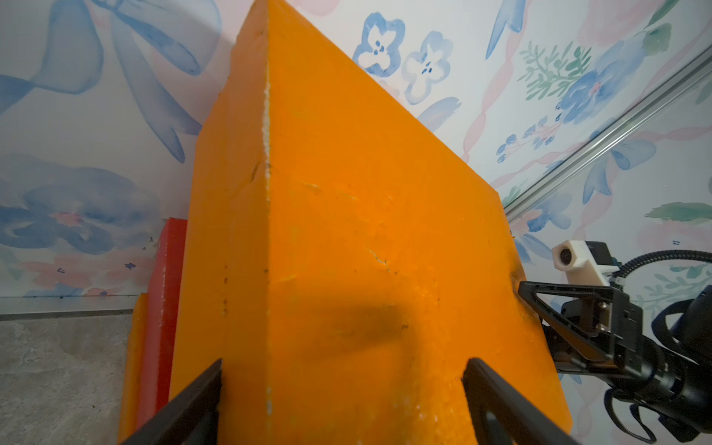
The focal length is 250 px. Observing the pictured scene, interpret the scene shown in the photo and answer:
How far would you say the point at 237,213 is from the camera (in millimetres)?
97

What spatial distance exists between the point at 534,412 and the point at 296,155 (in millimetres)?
105

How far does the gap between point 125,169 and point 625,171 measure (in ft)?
2.805

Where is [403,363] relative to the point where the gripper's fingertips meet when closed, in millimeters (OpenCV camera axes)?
(22, 4, 11)

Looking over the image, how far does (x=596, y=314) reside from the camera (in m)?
0.229

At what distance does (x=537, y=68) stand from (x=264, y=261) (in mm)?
457

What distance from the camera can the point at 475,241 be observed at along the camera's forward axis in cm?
21.5

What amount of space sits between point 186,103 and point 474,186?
29.5 centimetres

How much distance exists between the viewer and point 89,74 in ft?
0.658

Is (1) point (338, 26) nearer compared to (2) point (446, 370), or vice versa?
(2) point (446, 370)

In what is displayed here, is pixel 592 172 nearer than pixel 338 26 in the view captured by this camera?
No

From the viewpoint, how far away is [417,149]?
0.589 feet

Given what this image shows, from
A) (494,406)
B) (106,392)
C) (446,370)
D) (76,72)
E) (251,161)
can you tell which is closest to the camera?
(494,406)

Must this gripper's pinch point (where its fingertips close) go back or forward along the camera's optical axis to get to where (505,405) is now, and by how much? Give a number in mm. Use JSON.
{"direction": "back", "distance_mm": 25}

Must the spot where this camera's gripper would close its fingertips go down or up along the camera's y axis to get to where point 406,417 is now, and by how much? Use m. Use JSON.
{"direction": "down", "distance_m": 0.022}

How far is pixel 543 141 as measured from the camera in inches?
19.43

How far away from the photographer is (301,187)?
9.4 centimetres

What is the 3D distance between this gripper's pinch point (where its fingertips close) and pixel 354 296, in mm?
25

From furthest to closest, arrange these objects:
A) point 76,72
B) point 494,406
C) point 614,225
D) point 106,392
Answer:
point 614,225, point 106,392, point 76,72, point 494,406

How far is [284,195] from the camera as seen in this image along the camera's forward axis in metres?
0.087

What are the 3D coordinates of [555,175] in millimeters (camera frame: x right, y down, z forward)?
(481, -113, 586)

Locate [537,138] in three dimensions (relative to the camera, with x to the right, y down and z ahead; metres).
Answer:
(0.361, -0.160, 0.482)

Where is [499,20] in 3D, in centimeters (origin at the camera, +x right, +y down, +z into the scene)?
(16.9, -22.0, 28.4)

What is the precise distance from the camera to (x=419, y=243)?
0.474ft

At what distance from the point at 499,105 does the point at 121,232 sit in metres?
0.550

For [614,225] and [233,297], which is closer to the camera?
[233,297]

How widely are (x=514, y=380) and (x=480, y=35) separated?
33.8cm
